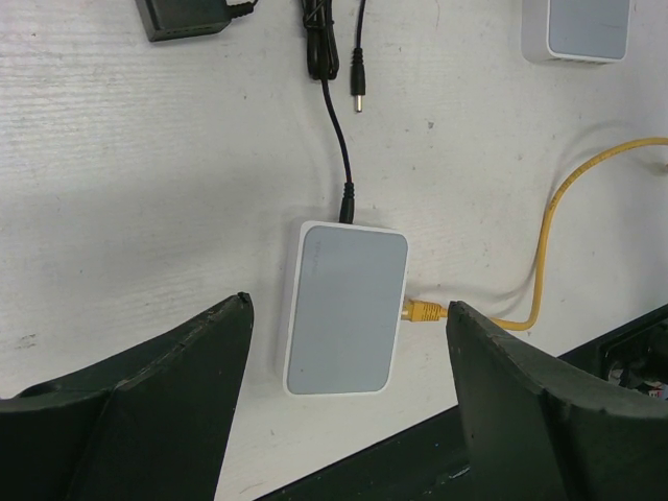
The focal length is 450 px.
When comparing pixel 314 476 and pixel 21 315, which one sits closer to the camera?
pixel 21 315

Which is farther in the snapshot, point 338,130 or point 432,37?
point 432,37

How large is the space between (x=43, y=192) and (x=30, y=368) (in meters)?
0.083

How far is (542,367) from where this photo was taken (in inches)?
3.36

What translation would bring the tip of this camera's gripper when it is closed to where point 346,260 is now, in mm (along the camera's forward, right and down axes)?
(108, 3, -13)

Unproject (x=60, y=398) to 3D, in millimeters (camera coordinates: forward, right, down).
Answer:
(70, -41, 22)

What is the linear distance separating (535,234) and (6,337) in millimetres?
361

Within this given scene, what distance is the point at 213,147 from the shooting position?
0.239m

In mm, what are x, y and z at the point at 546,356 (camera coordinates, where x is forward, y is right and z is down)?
(93, 46, 23)

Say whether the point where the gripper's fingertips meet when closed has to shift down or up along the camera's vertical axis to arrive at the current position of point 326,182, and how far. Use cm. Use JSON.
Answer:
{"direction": "up", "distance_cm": 6.0}

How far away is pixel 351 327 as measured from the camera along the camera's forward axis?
265 millimetres

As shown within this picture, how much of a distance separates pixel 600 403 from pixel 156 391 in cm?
7.6

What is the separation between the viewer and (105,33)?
0.210m

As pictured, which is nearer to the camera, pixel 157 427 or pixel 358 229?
pixel 157 427

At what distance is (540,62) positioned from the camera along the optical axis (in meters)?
0.341

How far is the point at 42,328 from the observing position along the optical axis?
21.8cm

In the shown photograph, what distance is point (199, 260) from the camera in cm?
24.6

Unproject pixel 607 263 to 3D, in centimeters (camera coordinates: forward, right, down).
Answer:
(43.2, 27.4, 1.3)

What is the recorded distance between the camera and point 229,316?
130 millimetres

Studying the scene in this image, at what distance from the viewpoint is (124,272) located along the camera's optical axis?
23.0 centimetres

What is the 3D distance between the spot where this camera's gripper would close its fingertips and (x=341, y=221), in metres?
0.122

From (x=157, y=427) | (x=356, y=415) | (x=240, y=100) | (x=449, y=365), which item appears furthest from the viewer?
(x=449, y=365)

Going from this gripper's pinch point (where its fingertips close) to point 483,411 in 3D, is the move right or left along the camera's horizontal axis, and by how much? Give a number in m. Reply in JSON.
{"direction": "right", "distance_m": 0.030}

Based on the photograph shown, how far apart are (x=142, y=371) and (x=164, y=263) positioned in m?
0.159

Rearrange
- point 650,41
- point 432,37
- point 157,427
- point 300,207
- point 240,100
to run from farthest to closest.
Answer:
1. point 650,41
2. point 432,37
3. point 300,207
4. point 240,100
5. point 157,427

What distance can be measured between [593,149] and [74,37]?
393 millimetres

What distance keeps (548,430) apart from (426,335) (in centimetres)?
27.2
